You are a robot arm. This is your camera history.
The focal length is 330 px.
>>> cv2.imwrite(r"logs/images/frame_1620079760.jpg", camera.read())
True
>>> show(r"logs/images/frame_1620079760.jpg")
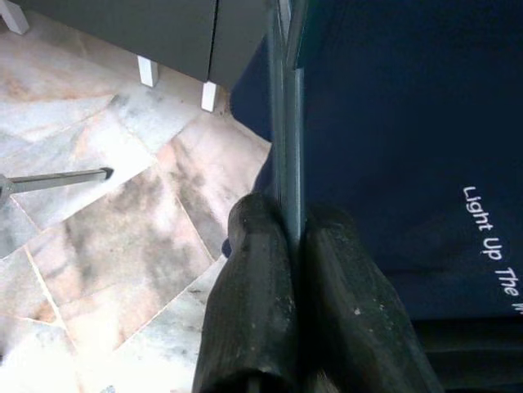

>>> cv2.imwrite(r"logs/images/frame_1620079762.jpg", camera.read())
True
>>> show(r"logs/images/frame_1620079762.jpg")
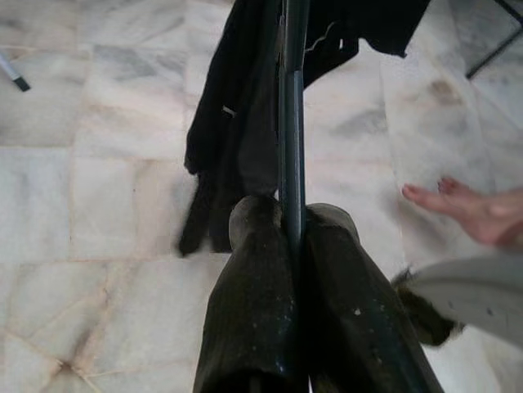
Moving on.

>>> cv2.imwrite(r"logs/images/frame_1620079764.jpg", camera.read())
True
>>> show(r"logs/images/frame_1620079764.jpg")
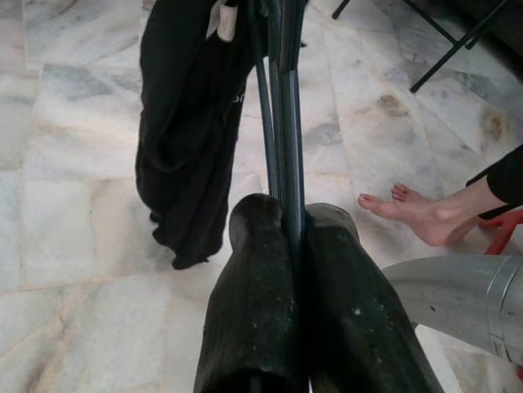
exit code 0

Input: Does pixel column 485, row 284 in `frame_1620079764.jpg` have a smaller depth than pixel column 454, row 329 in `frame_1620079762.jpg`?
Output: yep
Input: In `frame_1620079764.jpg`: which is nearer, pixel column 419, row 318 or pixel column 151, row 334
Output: pixel column 419, row 318
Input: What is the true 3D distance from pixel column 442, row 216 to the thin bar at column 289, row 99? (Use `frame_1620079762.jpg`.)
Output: 95.6cm
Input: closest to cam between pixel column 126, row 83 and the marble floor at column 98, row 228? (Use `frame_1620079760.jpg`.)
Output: the marble floor at column 98, row 228
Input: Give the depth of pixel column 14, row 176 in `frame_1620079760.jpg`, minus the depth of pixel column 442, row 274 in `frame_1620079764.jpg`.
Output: 41.0cm
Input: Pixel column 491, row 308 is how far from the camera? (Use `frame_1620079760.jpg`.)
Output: 20.4cm
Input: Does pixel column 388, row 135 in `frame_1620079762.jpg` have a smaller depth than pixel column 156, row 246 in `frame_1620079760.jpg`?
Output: nope
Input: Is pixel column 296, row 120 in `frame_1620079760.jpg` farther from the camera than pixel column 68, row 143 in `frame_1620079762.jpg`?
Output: nope
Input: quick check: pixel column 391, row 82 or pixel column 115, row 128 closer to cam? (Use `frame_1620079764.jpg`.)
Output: pixel column 115, row 128
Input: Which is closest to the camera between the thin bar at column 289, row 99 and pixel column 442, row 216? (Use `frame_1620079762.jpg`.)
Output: the thin bar at column 289, row 99
